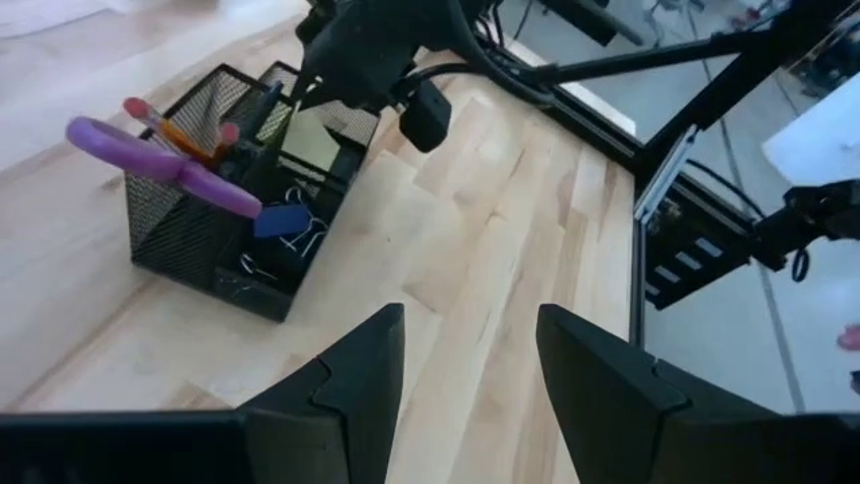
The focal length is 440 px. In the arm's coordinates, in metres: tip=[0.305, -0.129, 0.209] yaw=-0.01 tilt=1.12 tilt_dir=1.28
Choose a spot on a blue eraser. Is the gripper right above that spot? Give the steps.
Blue eraser: at (282, 219)
Going straight down, the gripper lands at: (271, 478)
Gap right in the picture ≈ -0.037 m, after correcting for the viewing angle (in raw pixels, the point is right of the landing spot)
Gap up in the picture ≈ 0.161 m
Picture right, in the arm's axes = (cos(yaw), sin(yaw)) = (cos(-0.01), sin(-0.01)) = (1.000, -0.010)
Picture up, in the arm's axes = (-sin(yaw), cos(yaw)) = (0.010, 1.000)
Move = gap right * picture right + gap up * picture up = -0.037 * (1.000, -0.010) + 0.161 * (0.010, 1.000) = (-0.035, 0.161) m
New position = tip + move = (0.305, -0.129) + (-0.035, 0.161) = (0.270, 0.032) m
Length of the move = sqrt((-0.035)^2 + 0.161^2) = 0.165 m
Lined up (within 0.02 m)? 0.165 >= 0.02, so no
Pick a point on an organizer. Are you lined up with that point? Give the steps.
Organizer: at (192, 239)
Going straight down, the gripper lands at: (271, 478)
Gap right in the picture ≈ -0.086 m
Gap up in the picture ≈ 0.129 m
Picture right, in the arm's axes = (cos(yaw), sin(yaw)) = (cos(-0.01), sin(-0.01)) = (1.000, -0.010)
Picture up, in the arm's axes = (-sin(yaw), cos(yaw)) = (0.010, 1.000)
Move = gap right * picture right + gap up * picture up = -0.086 * (1.000, -0.010) + 0.129 * (0.010, 1.000) = (-0.085, 0.130) m
New position = tip + move = (0.305, -0.129) + (-0.085, 0.130) = (0.220, 0.001) m
Length of the move = sqrt((-0.085)^2 + 0.130^2) = 0.155 m
Lined up (within 0.02 m)? 0.155 >= 0.02, so no
